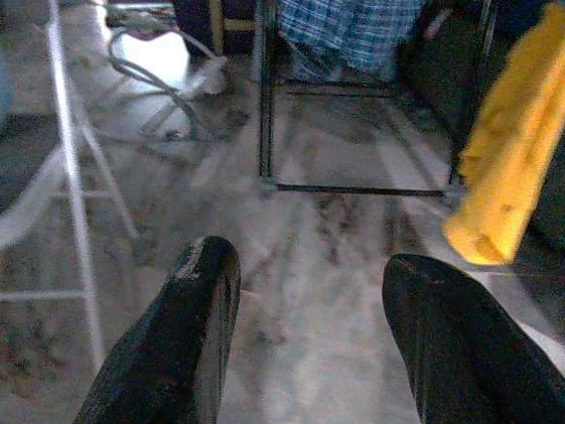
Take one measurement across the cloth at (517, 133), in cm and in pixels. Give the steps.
Actual size ≈ 13.4 cm
Endpoints: (478, 117), (554, 149)
Size in the image = √((554 - 478)² + (149 - 117)²) = 82 px
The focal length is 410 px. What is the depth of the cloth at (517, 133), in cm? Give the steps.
Distance from the camera = focal length × actual size / size in the image = 410 × 13.4 / 82 = 67.0 cm
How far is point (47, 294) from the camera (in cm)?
70.3
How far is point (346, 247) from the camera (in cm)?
103.3
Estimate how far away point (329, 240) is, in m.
1.046
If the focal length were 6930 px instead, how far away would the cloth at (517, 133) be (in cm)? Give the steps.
Distance from the camera = focal length × actual size / size in the image = 6930 × 13.4 / 82 = 1132.5 cm
